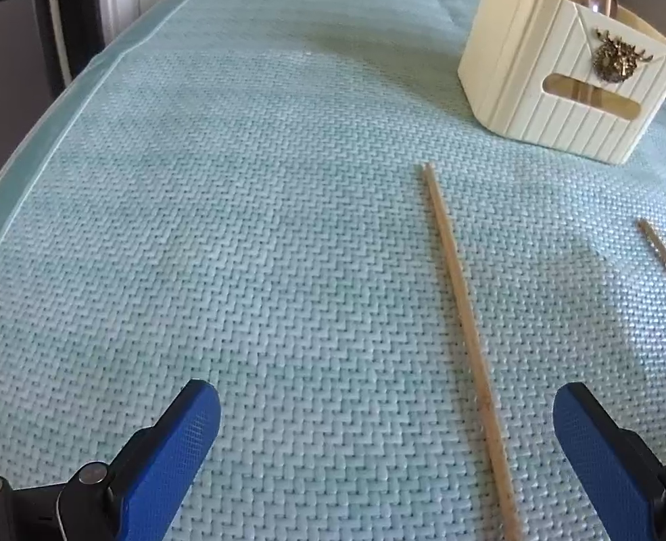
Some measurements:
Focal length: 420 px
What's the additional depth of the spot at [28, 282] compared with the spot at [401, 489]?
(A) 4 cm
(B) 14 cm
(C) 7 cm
A
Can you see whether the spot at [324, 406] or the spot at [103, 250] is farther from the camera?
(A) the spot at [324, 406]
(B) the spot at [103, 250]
B
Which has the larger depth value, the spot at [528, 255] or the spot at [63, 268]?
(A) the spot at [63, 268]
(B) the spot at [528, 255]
B
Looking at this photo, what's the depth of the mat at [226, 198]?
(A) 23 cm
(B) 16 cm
A
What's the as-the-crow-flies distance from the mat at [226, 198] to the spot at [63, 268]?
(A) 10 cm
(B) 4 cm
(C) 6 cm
A
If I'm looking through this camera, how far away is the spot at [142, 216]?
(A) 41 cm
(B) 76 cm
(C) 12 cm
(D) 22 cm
D
